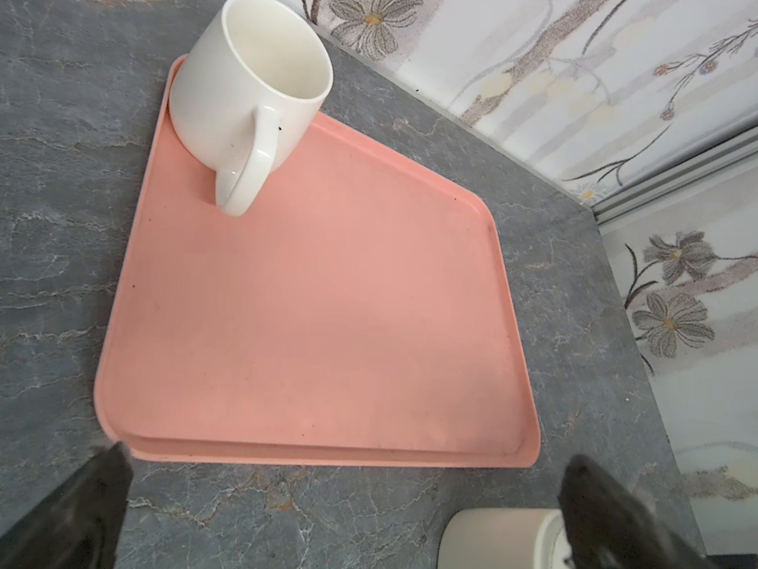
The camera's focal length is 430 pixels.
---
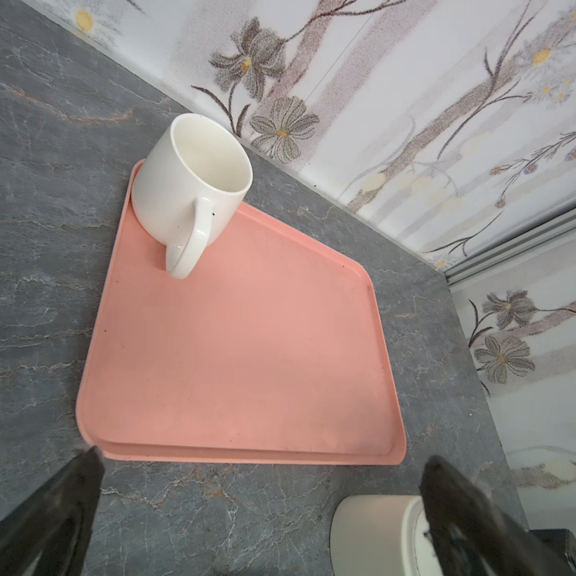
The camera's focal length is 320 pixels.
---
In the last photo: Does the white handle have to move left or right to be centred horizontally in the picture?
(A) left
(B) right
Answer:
B
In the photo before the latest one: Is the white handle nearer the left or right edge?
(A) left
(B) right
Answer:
A
